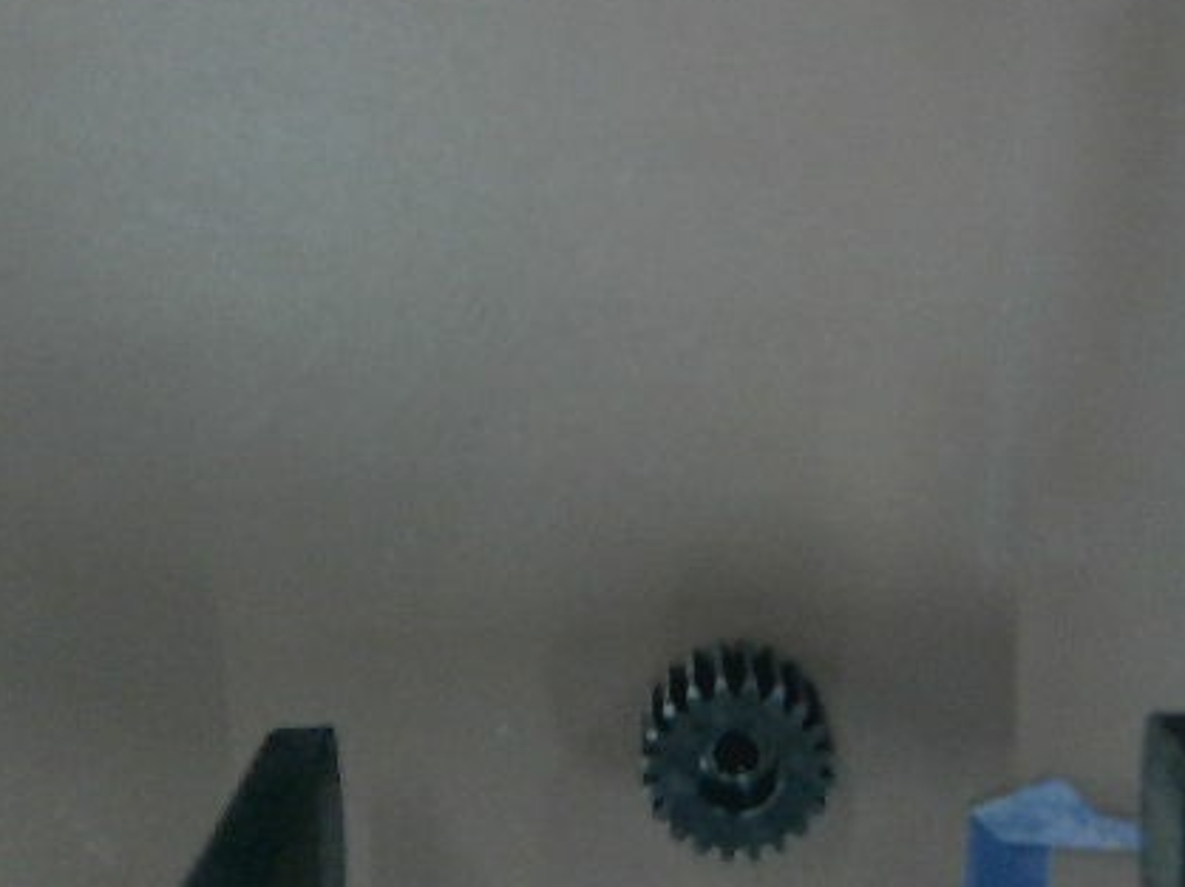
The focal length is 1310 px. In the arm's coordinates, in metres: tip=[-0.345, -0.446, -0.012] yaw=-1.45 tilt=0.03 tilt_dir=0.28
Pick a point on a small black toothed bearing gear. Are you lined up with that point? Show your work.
Small black toothed bearing gear: at (738, 743)
Going straight down, the gripper lands at: (730, 751)
Offset right in the picture ≈ 0.001 m
Offset up in the picture ≈ 0.006 m
Picture right, in the arm's axes = (cos(yaw), sin(yaw)) = (cos(-1.45), sin(-1.45)) = (0.121, -0.993)
Picture up, in the arm's axes = (-sin(yaw), cos(yaw)) = (0.993, 0.121)
Move = offset right · picture right + offset up · picture up = 0.001 · (0.121, -0.993) + 0.006 · (0.993, 0.121) = (0.006, 0.000) m
Target = tip + move = (-0.345, -0.446) + (0.006, 0.000) = (-0.339, -0.446) m
Length of the move = √(0.006² + 0.000²) = 0.006 m
Lined up (within 0.02 m)? 0.006 < 0.02, so yes
